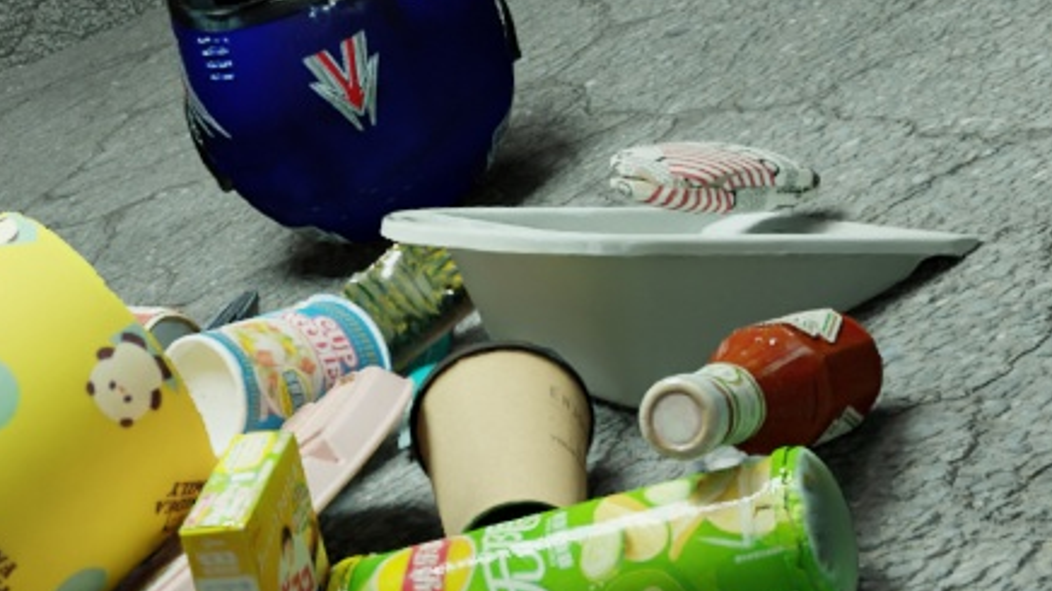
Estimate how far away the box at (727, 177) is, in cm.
124.9
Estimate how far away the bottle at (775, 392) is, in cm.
96.2
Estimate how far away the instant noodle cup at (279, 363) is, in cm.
123.9
